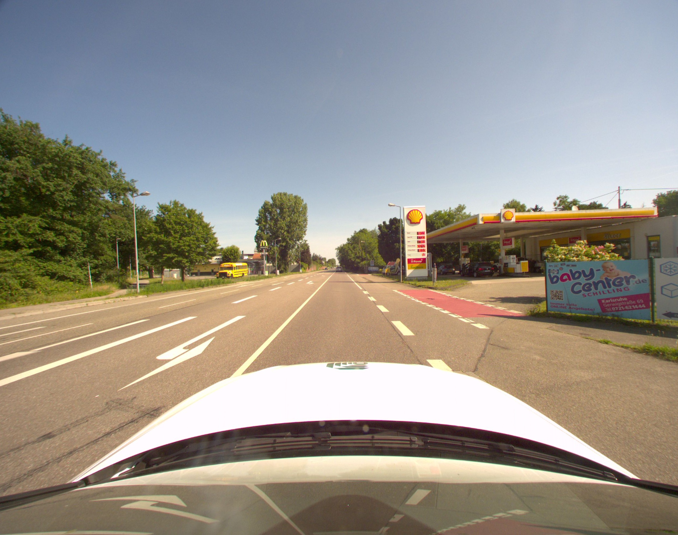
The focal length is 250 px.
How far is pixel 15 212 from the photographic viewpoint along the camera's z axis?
19.4 m

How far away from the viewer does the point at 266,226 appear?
7847 centimetres

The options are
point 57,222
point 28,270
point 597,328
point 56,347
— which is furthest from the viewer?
point 57,222

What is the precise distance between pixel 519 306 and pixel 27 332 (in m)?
15.4

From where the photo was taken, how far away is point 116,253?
35930 millimetres

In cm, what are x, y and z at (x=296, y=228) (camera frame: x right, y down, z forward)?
(-1443, -1152, 7800)

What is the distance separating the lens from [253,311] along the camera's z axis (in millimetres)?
8700

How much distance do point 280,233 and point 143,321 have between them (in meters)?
70.2

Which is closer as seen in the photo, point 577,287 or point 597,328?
point 597,328

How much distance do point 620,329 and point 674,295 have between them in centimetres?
146

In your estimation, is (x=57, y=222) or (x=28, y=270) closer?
(x=28, y=270)

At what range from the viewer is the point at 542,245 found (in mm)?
33659

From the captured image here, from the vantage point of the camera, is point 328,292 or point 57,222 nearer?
point 328,292

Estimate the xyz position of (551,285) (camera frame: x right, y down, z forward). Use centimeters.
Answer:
(600, 57, 733)

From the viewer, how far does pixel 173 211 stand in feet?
91.8

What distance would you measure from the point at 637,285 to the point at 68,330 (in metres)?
14.7

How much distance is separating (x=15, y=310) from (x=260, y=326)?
47.9 feet

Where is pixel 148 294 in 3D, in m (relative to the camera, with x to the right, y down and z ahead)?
(-13.93, 2.02, 18.09)

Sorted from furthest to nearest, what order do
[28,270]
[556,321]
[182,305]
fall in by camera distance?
[28,270], [182,305], [556,321]

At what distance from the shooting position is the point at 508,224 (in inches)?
889

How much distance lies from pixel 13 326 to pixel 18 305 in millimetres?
9734

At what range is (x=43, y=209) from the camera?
65.0ft

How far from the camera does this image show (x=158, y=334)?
5.83m
